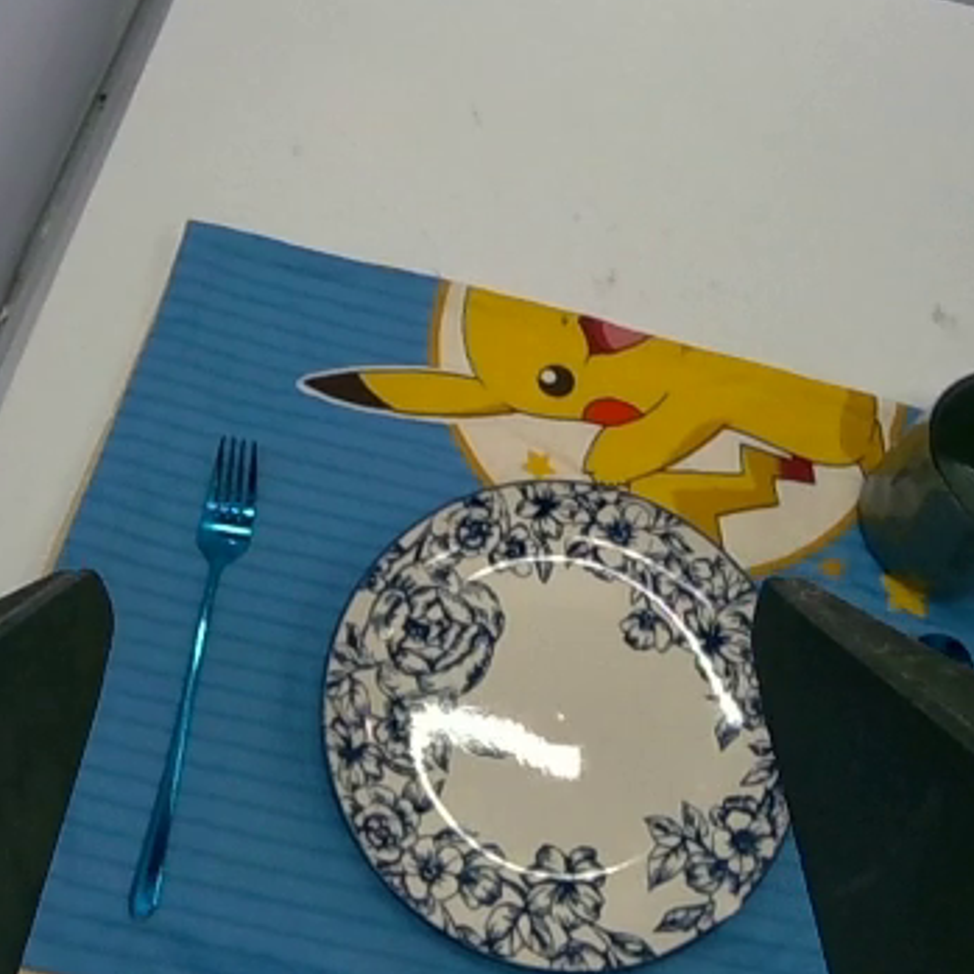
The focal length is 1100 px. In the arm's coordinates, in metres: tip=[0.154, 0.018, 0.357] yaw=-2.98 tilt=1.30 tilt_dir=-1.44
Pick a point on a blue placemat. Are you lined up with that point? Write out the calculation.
Blue placemat: at (280, 933)
Spot straight below the gripper: (367, 824)
Gap right in the picture ≈ -0.034 m
Gap up in the picture ≈ -0.042 m
Picture right, in the arm's axes = (cos(yaw), sin(yaw)) = (cos(-2.98), sin(-2.98)) = (-0.987, -0.161)
Picture up, in the arm's axes = (-sin(yaw), cos(yaw)) = (0.161, -0.987)
Move = gap right × picture right + gap up × picture up = -0.034 × (-0.987, -0.161) + (-0.042) × (0.161, -0.987) = (0.027, 0.047) m
Target = tip + move = (0.154, 0.018) + (0.027, 0.047) = (0.181, 0.065) m
Length of the move = √(0.027² + 0.047²) = 0.054 m
Lined up (within 0.02 m)? 0.054 ≥ 0.02, so no
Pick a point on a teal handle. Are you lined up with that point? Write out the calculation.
Teal handle: at (152, 872)
Spot straight below the gripper: (367, 824)
Gap right in the picture ≈ -0.088 m
Gap up in the picture ≈ -0.019 m
Picture right, in the arm's axes = (cos(yaw), sin(yaw)) = (cos(-2.98), sin(-2.98)) = (-0.987, -0.161)
Picture up, in the arm's axes = (-sin(yaw), cos(yaw)) = (0.161, -0.987)
Move = gap right × picture right + gap up × picture up = -0.088 × (-0.987, -0.161) + (-0.019) × (0.161, -0.987) = (0.084, 0.033) m
Target = tip + move = (0.154, 0.018) + (0.084, 0.033) = (0.238, 0.051) m
Length of the move = √(0.084² + 0.033²) = 0.090 m
Lined up (within 0.02 m)? 0.090 ≥ 0.02, so no
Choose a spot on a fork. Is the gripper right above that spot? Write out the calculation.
Fork: at (224, 523)
Spot straight below the gripper: (367, 824)
Gap right in the picture ≈ -0.072 m
Gap up in the picture ≈ 0.136 m
Picture right, in the arm's axes = (cos(yaw), sin(yaw)) = (cos(-2.98), sin(-2.98)) = (-0.987, -0.161)
Picture up, in the arm's axes = (-sin(yaw), cos(yaw)) = (0.161, -0.987)
Move = gap right × picture right + gap up × picture up = -0.072 × (-0.987, -0.161) + 0.136 × (0.161, -0.987) = (0.093, -0.123) m
Target = tip + move = (0.154, 0.018) + (0.093, -0.123) = (0.247, -0.105) m
Length of the move = √(0.093² + (-0.123)²) = 0.154 m
Lined up (within 0.02 m)? 0.154 ≥ 0.02, so no
